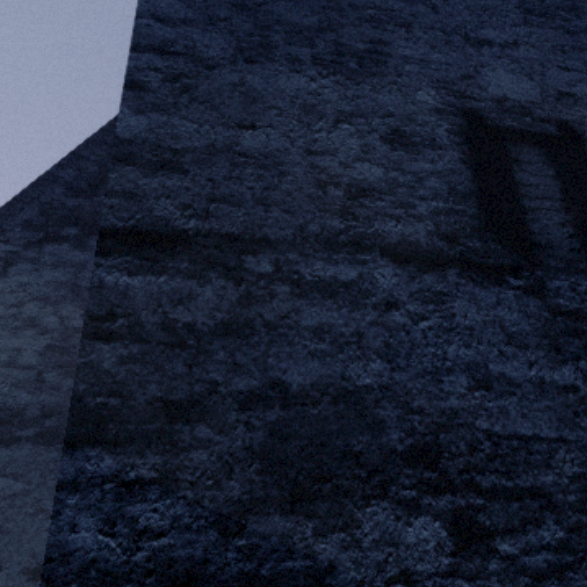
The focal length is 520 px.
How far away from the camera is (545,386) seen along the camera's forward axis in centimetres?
172

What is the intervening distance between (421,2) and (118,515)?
112 inches

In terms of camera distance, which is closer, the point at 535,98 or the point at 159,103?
the point at 159,103

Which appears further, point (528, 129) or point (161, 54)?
point (528, 129)

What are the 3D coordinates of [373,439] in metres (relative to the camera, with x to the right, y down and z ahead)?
(0.24, 0.44, 1.52)

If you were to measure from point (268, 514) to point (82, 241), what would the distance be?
4.09 m

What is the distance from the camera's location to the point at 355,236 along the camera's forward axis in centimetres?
197

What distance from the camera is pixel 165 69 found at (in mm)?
2311

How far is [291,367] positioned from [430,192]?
1.00 m

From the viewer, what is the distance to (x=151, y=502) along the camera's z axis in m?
1.33

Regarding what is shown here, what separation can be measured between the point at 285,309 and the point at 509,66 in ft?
6.27

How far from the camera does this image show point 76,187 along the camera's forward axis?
205 inches

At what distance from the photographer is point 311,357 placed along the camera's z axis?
1.65m

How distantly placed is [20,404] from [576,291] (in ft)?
12.4

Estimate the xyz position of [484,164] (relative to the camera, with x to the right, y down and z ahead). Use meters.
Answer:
(0.82, -0.53, 2.32)

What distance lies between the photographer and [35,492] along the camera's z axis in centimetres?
359

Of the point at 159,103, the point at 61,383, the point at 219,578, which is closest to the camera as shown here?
the point at 219,578

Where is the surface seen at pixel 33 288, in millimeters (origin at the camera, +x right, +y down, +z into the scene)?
(-2139, -2, 4528)

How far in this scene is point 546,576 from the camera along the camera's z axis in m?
1.35

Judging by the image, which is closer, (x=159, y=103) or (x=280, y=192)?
(x=280, y=192)

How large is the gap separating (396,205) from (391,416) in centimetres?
89

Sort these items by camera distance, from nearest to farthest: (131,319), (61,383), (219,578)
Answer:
(219,578) → (131,319) → (61,383)

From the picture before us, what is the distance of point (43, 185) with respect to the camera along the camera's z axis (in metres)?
5.16
